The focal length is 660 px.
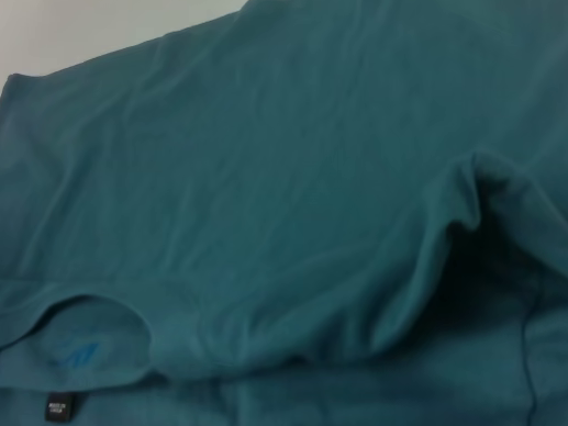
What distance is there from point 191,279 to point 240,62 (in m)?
0.20

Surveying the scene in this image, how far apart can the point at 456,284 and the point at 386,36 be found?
8.46 inches

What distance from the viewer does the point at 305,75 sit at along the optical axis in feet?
1.44

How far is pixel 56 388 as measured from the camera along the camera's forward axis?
0.34 m

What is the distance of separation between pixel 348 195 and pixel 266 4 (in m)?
0.25

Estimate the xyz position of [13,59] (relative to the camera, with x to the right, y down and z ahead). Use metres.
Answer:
(-0.285, -0.162, 0.719)

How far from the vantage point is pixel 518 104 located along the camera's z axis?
32.9 centimetres

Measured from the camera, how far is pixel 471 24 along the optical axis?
0.39m

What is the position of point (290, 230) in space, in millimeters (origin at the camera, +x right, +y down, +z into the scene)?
(3, 9, 341)

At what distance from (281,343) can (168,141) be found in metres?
0.22

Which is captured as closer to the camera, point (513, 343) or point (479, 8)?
point (513, 343)

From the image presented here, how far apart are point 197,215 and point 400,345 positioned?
6.55 inches

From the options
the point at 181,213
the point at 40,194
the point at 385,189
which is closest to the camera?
the point at 385,189

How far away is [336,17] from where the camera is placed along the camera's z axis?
47.3 cm

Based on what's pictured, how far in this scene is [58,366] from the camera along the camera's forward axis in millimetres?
351

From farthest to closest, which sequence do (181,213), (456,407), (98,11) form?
(98,11) > (181,213) > (456,407)

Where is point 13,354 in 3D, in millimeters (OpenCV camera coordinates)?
(-147, 77, 373)

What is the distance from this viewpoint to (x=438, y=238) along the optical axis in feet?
0.76

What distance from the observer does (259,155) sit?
15.72 inches

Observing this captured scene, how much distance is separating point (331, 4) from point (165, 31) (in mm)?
175

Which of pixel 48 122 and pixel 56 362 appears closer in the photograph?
pixel 56 362

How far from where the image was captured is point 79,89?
1.917 feet

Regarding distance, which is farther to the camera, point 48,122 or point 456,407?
point 48,122
